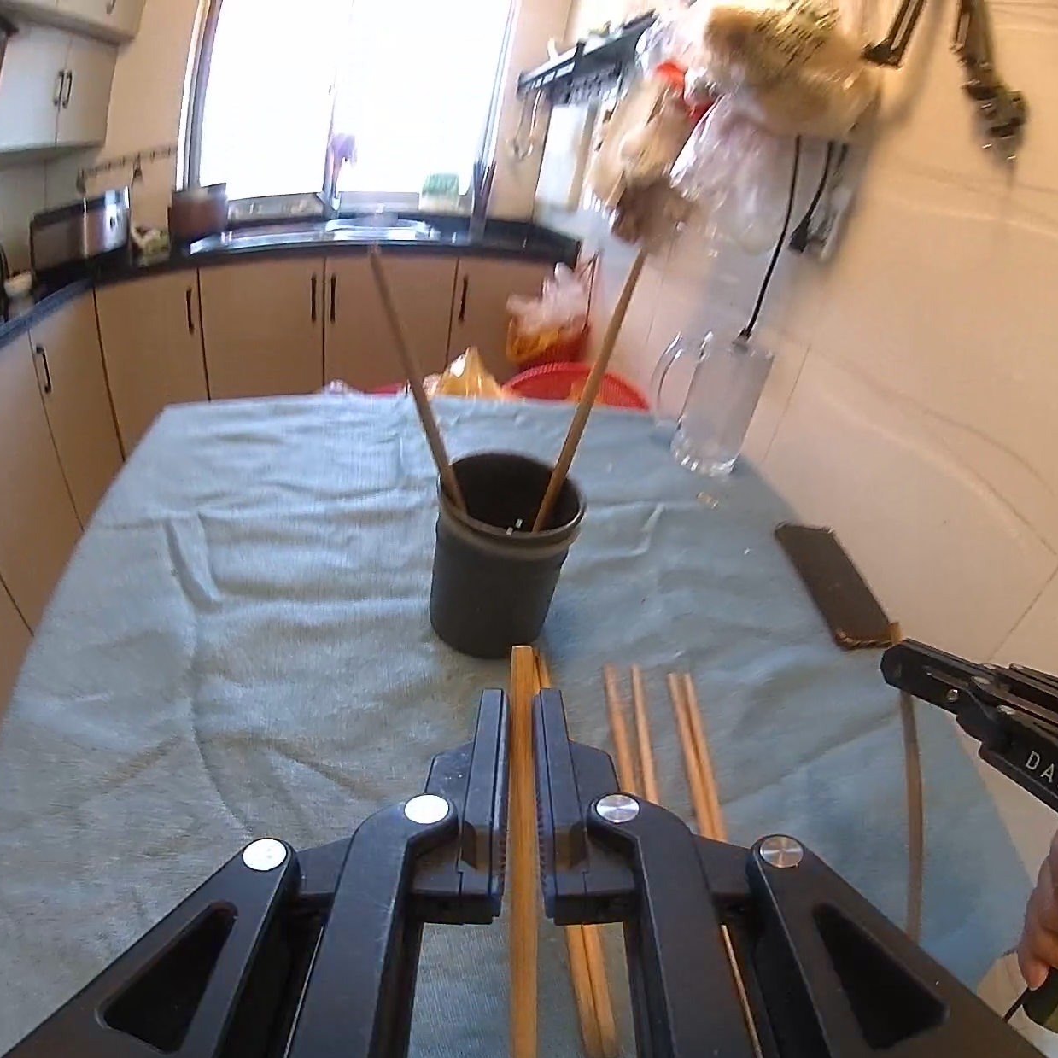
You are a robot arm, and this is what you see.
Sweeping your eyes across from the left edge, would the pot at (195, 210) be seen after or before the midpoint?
before

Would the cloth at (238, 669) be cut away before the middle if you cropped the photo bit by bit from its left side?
yes

